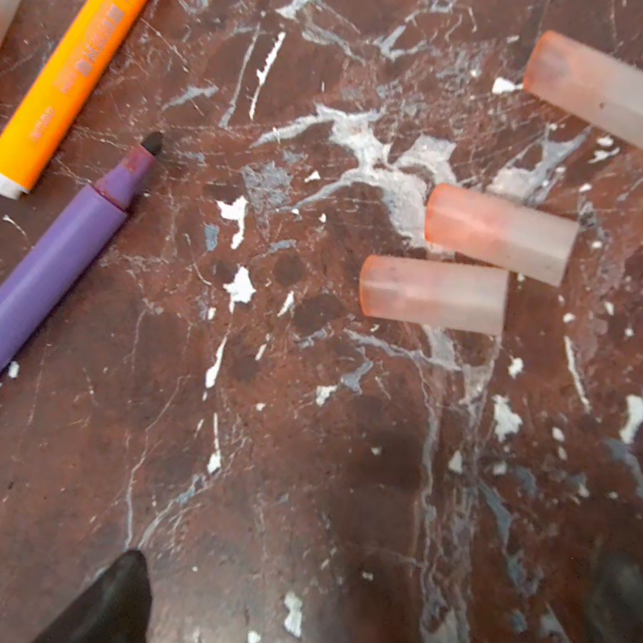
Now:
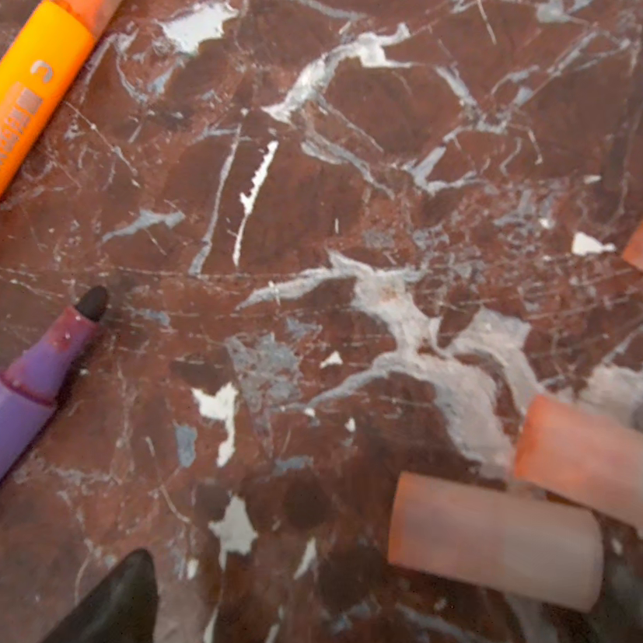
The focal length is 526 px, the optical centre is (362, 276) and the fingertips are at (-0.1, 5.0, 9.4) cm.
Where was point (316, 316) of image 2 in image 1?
[304, 148]
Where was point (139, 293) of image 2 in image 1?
[185, 142]
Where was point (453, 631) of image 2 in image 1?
[382, 345]
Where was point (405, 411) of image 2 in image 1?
[361, 207]
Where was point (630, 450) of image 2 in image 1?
[501, 212]
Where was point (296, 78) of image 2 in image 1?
out of view
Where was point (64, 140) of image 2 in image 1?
[139, 44]
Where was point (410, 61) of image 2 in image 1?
out of view
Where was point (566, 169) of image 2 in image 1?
[494, 33]
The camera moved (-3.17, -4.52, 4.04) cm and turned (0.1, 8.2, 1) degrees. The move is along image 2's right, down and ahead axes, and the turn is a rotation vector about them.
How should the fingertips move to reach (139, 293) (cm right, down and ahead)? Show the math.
Same point in image 1: (185, 142)
Lens distortion: small
Without the rotation = (185, 142) rotated by (-0.1, -8.2, -1) degrees = (94, 139)
Disparity in y = 139 - 293 = -154 px
Pixels from centre = 139 - 276 = -137 px
Depth = (focal length * move down - pixels from centre * move ahead) / disparity = (526 * (-4.52) - (-137) * 4.04) / (-154) = (-2377.52 - (-553.48)) / (-154) = -1824.04 / (-154) = 11.8 cm
Right of the camera = (x - centre x) * depth / focal length = (139 - 362) * 11.8 / 526 = -5.0 cm
Down from the camera = (y - centre y) * depth / focal length = (293 - 276) * 11.8 / 526 = 0.4 cm
From the fingertips = (right, down, depth) - fingertips = (-5.0, 0.4, 11.8) - (-0.1, 5.0, 9.4) = (-4.9, -4.6, 2.4) cm
Between the fingers? no
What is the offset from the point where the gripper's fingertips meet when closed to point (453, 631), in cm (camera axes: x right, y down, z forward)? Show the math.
Same point in image 1: (382, 345)
Lens distortion: small
Without the rotation = (382, 345) rotated by (-0.1, -8.2, -1) degrees = (308, 347)
Disparity in y = 347 - 631 = -284 px
Pixels from centre = 347 - 276 = 71 px
Depth = (focal length * move down - pixels from centre * move ahead) / disparity = (526 * (-4.52) - 71 * 4.04) / (-284) = (-2377.52 - 286.84) / (-284) = -2664.36 / (-284) = 9.4 cm
Right of the camera ≈ 1.6 cm
Down from the camera ≈ 6.0 cm
From the fingertips = (right, down, depth) - fingertips = (1.6, 6.0, 9.4) - (-0.1, 5.0, 9.4) = (1.7, 1.0, 0.0) cm
Between the fingers? yes
